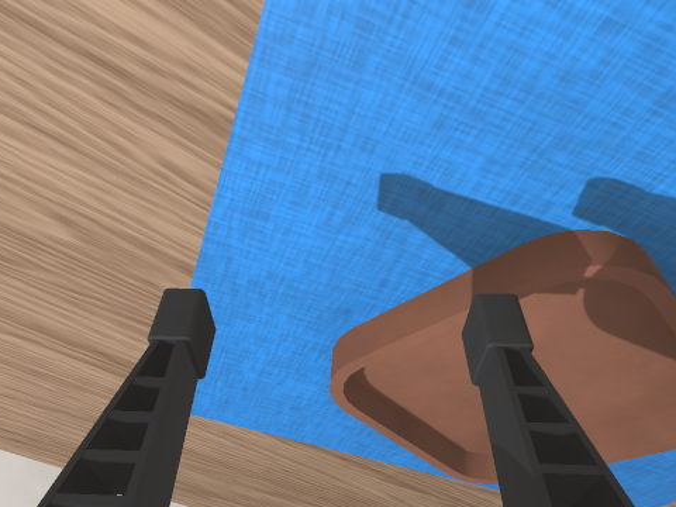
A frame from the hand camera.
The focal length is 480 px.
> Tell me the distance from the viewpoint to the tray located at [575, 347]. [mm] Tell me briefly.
Approximately 260 mm.
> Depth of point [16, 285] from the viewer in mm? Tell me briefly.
259 mm or so.
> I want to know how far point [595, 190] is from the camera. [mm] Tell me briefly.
195 mm, roughly.
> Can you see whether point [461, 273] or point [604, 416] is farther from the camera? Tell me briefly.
Looks like point [604, 416].
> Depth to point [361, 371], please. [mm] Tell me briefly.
Approximately 289 mm.
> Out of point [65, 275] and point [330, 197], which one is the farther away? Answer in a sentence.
That's point [65, 275].
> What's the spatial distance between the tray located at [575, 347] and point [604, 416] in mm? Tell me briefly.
About 81 mm.
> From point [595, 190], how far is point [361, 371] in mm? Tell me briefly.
About 161 mm apart.
